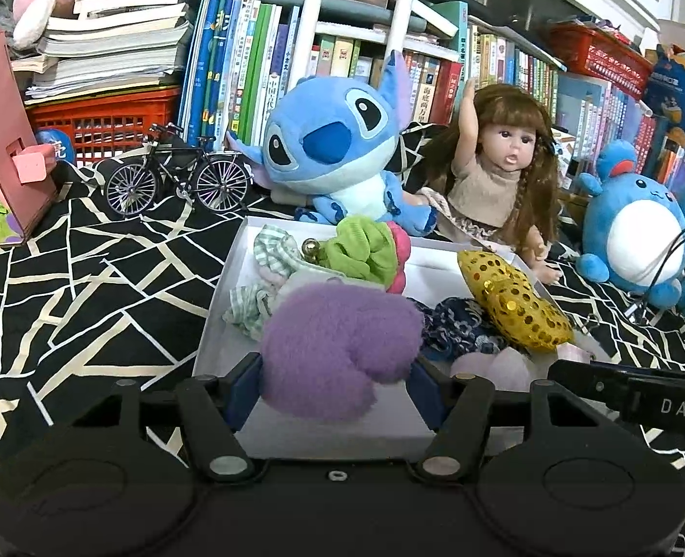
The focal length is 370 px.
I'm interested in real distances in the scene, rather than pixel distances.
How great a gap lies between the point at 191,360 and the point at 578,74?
0.75 meters

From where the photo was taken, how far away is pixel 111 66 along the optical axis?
0.30m

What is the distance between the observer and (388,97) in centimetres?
37.8

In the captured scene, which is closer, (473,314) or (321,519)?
(321,519)

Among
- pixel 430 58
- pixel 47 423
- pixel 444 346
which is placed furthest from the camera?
pixel 430 58

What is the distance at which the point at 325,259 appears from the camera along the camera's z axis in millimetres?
267

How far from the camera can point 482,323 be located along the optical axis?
257 millimetres

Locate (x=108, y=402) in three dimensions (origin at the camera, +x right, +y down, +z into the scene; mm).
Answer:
(-59, 32, 75)

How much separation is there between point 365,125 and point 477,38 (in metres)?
0.31

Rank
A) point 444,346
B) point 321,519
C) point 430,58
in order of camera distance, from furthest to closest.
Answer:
point 430,58, point 444,346, point 321,519

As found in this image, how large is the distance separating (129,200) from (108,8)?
0.843ft

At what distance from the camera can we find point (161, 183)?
383mm

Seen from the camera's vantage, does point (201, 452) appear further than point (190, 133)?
No

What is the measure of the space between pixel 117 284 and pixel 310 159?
21.3 cm

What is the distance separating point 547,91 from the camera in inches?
19.69

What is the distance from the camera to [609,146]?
0.42 m

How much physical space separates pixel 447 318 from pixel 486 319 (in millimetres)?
34

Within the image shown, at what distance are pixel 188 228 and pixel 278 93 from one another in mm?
208

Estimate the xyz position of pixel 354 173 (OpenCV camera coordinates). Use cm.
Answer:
(1.2, -10.7, 36.1)

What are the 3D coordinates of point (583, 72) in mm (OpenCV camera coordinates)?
(453, -382, 485)

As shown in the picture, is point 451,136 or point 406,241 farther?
point 451,136

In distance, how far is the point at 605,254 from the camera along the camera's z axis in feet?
1.45

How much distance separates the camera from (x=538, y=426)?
0.07m
